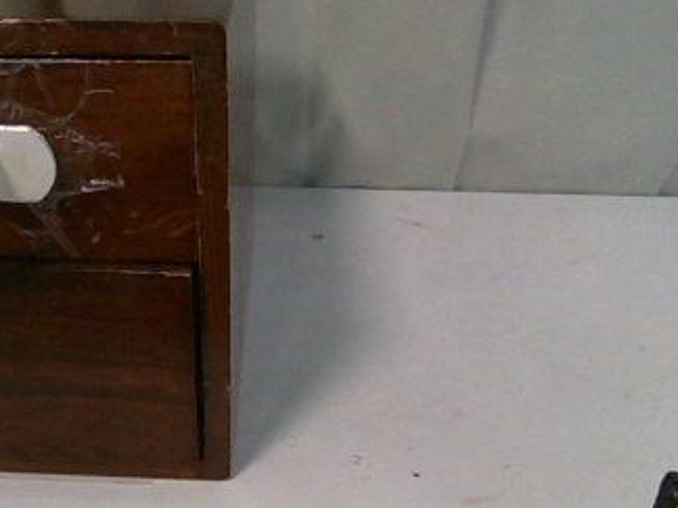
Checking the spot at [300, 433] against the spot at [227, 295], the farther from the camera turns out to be the spot at [300, 433].
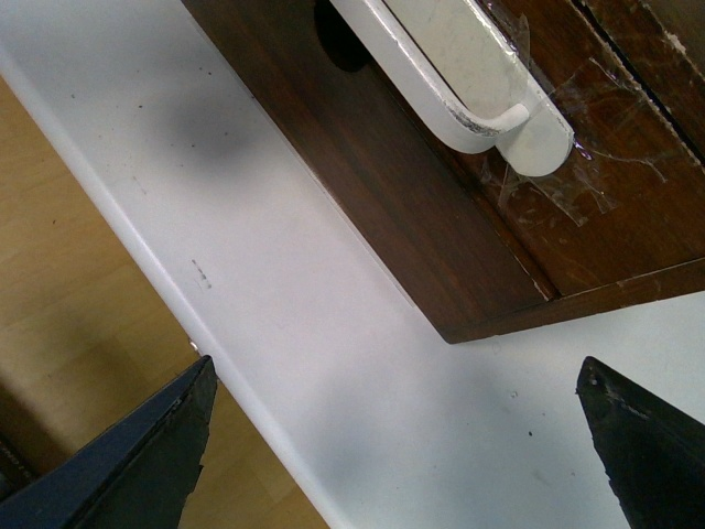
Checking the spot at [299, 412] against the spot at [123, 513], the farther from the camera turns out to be the spot at [299, 412].
